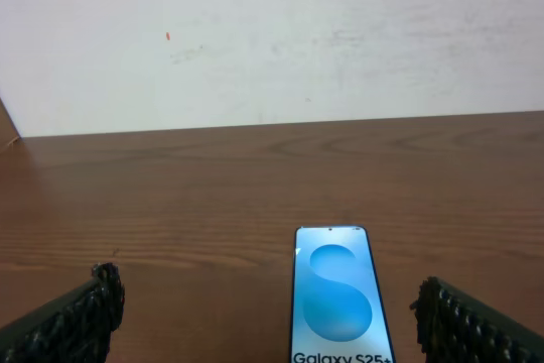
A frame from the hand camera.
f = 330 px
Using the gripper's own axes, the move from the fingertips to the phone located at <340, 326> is 55 millimetres to the right, 139 millimetres down and 107 millimetres forward.
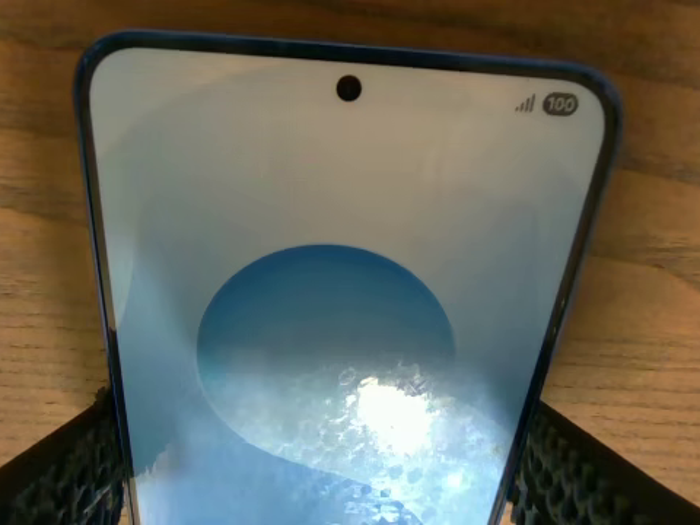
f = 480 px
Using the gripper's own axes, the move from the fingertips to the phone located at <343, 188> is 4 millimetres to the right, 51 millimetres up and 4 millimetres back.
